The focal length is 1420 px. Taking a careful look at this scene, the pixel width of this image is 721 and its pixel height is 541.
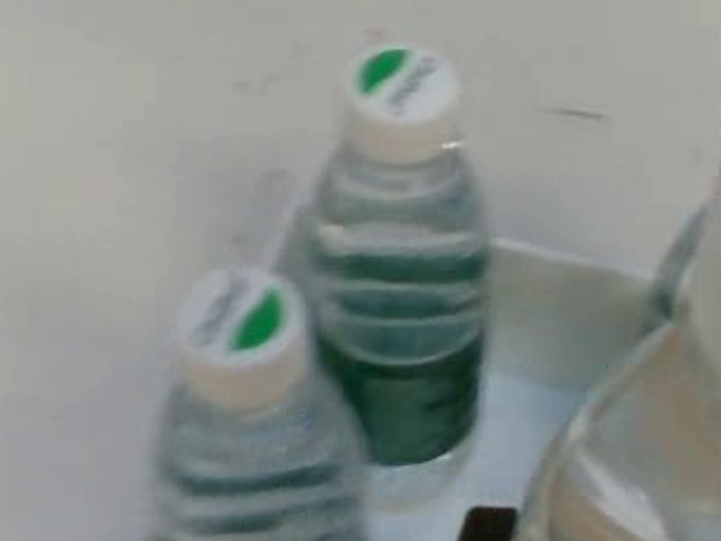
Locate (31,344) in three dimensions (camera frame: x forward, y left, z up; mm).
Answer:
(573, 131, -30)

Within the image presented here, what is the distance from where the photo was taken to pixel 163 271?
0.595 metres

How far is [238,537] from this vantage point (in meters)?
0.374

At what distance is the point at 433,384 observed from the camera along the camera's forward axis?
45.6 cm

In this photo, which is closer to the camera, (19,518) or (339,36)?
(19,518)

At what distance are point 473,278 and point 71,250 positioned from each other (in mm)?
233

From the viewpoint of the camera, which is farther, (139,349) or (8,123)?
(8,123)

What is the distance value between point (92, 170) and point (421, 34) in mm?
170

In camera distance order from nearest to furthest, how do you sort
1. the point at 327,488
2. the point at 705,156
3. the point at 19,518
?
the point at 327,488 < the point at 19,518 < the point at 705,156

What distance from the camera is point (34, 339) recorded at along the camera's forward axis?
1.885 feet

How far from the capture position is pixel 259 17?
69.1 centimetres

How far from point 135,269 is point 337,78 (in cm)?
13.9

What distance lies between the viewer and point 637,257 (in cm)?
59.5

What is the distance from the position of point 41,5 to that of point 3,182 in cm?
11.4

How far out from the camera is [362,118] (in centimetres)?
38.2

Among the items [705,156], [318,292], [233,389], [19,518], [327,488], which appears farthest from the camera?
[705,156]

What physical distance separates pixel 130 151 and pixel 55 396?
0.427ft

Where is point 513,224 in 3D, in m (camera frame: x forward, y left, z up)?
(0.607, -0.065, 0.020)

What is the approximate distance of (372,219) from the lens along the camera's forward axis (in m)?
0.404

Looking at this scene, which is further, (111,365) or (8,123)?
(8,123)

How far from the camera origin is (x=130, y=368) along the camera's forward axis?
1.853 feet

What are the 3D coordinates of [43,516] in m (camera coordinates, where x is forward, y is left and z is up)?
(0.525, 0.116, -0.090)

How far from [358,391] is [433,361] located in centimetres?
2.9
